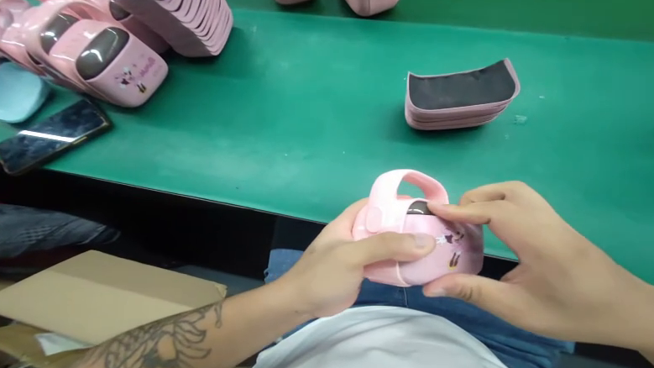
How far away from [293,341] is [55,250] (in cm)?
79.0

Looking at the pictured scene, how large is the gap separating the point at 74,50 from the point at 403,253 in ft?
1.496

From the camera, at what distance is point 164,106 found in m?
0.424

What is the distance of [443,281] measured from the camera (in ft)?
0.514

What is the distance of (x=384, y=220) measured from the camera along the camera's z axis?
17.7 cm

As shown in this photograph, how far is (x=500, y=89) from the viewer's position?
11.50 inches

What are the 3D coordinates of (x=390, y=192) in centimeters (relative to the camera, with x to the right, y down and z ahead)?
(4.7, 0.9, 19.4)

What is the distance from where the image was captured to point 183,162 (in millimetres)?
381

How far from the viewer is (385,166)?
33.3 cm

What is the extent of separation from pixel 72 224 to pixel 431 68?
92.7 cm

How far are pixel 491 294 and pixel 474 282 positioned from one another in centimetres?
1.3

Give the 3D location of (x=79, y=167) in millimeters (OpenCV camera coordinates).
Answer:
(-347, -26, 405)

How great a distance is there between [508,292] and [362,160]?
24.4cm

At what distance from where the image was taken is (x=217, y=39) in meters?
0.423

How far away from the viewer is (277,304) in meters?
0.167

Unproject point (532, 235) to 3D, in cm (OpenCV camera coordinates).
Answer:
(11.2, 3.7, 13.3)

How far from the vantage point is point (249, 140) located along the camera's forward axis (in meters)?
0.380

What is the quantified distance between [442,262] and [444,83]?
26.1 centimetres
